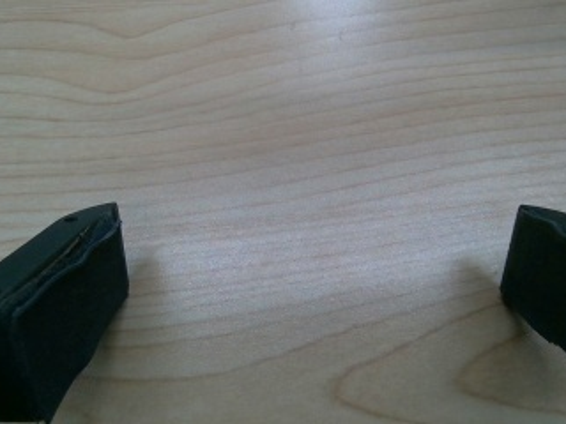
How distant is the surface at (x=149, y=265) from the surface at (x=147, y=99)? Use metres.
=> Roughly 0.06 m.
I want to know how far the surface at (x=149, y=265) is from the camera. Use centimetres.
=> Roughly 10 cm.
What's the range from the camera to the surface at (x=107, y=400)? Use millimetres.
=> Roughly 88 mm.
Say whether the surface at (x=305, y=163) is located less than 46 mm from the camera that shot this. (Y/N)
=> N.
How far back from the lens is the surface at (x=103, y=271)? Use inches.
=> Roughly 3 in.
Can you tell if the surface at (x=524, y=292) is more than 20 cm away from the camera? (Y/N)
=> N.
